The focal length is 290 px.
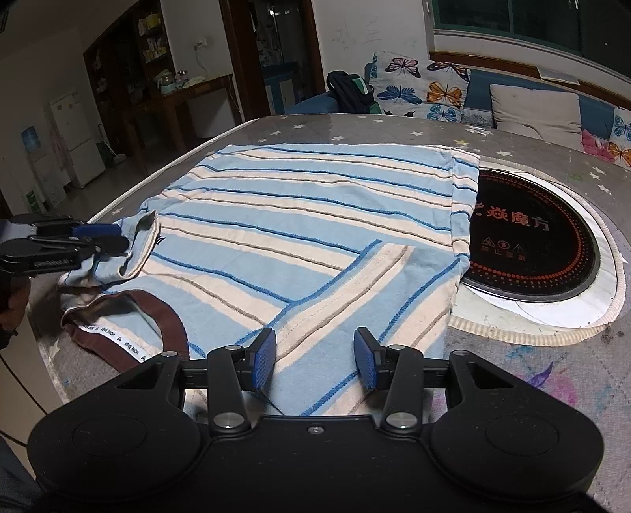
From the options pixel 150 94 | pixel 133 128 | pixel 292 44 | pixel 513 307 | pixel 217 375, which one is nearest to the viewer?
pixel 217 375

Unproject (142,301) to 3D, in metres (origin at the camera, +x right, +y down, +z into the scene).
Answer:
(-0.146, 0.031, 0.213)

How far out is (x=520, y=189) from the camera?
0.301 meters

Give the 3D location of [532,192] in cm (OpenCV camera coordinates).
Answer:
(27.6, -9.2, 29.4)

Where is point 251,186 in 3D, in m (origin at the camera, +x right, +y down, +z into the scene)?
(-0.084, -0.100, 0.363)

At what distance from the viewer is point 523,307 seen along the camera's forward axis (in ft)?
0.586

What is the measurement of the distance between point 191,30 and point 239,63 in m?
0.739

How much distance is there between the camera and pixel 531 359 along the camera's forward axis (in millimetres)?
147

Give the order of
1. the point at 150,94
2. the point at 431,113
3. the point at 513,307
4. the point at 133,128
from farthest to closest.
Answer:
the point at 150,94 > the point at 133,128 > the point at 431,113 > the point at 513,307

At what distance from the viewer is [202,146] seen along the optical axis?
59.5 cm

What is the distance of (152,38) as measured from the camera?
2302 millimetres

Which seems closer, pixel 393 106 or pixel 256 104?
pixel 393 106

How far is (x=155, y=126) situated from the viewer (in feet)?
10.922

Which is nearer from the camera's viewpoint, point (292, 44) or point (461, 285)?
point (461, 285)

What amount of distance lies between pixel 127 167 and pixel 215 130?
1.501 m

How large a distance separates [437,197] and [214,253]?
0.784 feet

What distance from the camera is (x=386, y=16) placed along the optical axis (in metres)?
1.420

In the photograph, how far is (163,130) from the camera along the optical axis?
3081 mm

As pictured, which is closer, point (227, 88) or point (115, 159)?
point (227, 88)

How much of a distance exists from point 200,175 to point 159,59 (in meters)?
3.466

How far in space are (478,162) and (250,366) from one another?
15.71 inches

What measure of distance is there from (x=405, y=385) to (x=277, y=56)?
4.244 metres

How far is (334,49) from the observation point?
68.53 inches
